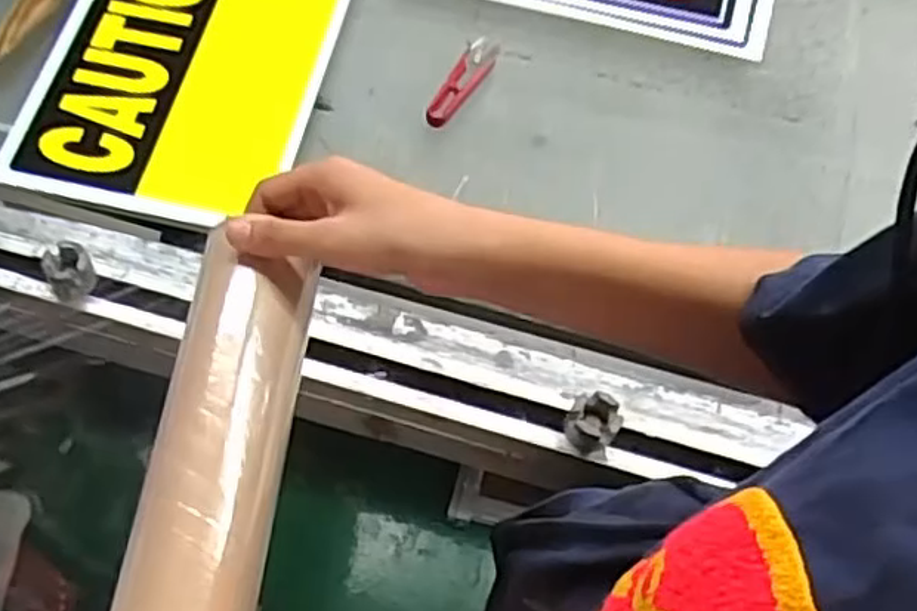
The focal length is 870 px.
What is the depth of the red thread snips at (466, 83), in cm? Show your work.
Endpoints: (493, 43), (428, 126)
True size ≈ 9.9 cm
Size in the image = √((493 − 428)² + (126 − 43)²) = 105 px
Distance from the camera = focal length × true size ÷ size in the image = 870 × 9.9 ÷ 105 = 82.0 cm
